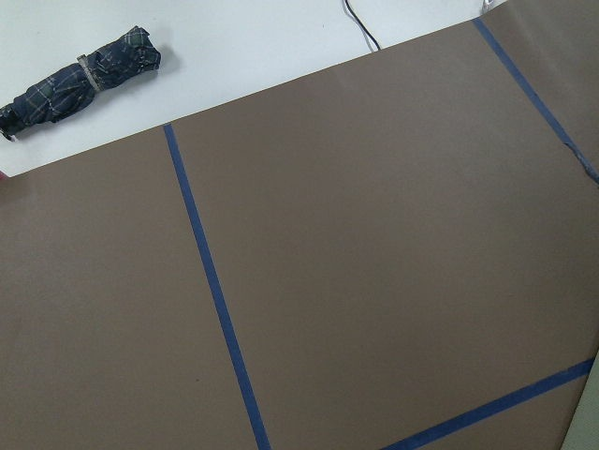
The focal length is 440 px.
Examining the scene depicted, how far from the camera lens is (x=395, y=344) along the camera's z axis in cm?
39.6

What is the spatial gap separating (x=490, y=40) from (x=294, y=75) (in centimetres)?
27.0

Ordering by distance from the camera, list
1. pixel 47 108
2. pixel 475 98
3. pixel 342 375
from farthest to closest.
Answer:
pixel 47 108 → pixel 475 98 → pixel 342 375

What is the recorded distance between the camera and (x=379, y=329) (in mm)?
402

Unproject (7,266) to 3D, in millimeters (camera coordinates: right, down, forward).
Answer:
(-304, 41, 450)

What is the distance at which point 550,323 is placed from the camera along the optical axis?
0.394m

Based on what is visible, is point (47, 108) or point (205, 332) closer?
point (205, 332)

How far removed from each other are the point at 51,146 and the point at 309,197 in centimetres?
41.2

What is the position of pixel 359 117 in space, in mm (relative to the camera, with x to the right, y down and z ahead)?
(68, -124, 493)

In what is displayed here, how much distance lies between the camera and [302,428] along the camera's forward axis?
374 millimetres

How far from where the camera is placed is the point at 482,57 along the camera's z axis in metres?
0.514

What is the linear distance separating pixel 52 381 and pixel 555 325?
1.523ft

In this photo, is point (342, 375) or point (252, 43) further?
point (252, 43)

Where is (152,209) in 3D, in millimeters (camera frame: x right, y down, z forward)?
(-158, -19, 465)

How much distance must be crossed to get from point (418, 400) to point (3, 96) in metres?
0.717

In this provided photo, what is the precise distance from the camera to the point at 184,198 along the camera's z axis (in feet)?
1.536

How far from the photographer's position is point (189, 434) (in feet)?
1.242

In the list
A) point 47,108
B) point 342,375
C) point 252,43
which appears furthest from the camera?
point 252,43

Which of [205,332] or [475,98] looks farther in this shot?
[475,98]

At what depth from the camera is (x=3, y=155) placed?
62.4 centimetres

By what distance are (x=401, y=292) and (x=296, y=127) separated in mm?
216

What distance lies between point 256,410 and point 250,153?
0.866ft

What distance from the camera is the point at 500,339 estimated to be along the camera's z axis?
0.392 meters
